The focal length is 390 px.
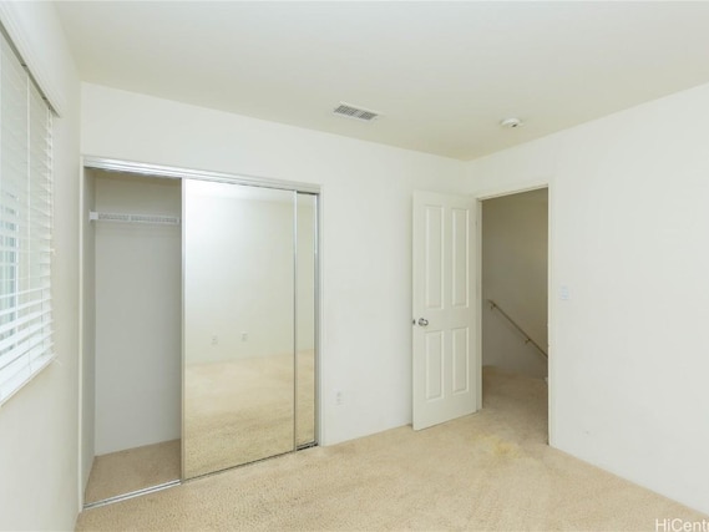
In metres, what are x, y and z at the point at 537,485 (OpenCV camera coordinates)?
(1.18, 1.41, 2.48)

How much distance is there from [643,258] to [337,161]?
2.25 meters

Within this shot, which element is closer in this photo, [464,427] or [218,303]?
[218,303]

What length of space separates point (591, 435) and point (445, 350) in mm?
1243

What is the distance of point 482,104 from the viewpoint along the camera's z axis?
8.24 feet

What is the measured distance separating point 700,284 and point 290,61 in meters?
2.62

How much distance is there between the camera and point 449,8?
5.23 feet

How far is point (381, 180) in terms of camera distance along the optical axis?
3.35m

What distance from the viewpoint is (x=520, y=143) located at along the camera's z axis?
10.8 feet

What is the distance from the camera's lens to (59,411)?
5.70 ft

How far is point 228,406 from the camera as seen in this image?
9.34 ft

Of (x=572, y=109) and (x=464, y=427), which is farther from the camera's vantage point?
(x=464, y=427)

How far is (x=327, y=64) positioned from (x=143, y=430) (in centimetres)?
297

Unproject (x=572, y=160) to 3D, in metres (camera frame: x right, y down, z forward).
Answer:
(1.64, -0.79, 2.89)

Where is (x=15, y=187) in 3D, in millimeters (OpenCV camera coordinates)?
(-1104, -256, 1274)

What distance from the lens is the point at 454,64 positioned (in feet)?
6.66

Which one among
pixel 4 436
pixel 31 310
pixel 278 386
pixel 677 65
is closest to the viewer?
pixel 4 436

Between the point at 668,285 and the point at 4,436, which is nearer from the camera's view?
the point at 4,436

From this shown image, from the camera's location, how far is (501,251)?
562 centimetres

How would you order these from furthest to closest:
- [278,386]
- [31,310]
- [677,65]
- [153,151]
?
[278,386] → [153,151] → [677,65] → [31,310]

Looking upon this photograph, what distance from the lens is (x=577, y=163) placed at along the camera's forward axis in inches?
112

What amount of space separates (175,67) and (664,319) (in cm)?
322

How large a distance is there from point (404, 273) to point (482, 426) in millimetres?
1508
